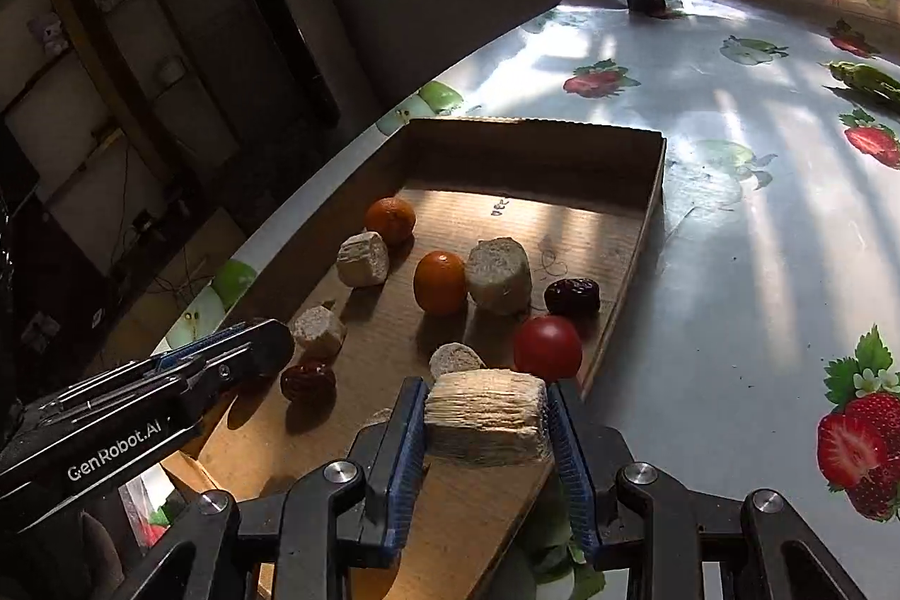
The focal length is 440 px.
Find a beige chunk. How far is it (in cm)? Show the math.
Position in the image: (363, 255)
Edge pixels: (359, 234), (365, 286)
Apparent span = sqrt((365 - 359)^2 + (286 - 234)^2) = 52 px
Physical span: about 3.0 cm
Distance from the camera = focal length * physical span / apparent span = 440 * 3.0 / 52 = 25.4 cm
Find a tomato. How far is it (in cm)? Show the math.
Position in the image: (547, 344)
Edge pixels: (514, 348), (581, 348)
Apparent span = 581 - 514 = 67 px
Physical span: about 2.8 cm
Distance from the camera = focal length * physical span / apparent span = 440 * 2.8 / 67 = 18.4 cm
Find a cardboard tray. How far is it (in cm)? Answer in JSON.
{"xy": [575, 192], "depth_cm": 26.7}
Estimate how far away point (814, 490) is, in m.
0.120
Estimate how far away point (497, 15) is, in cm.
132.1
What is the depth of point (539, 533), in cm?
14.7
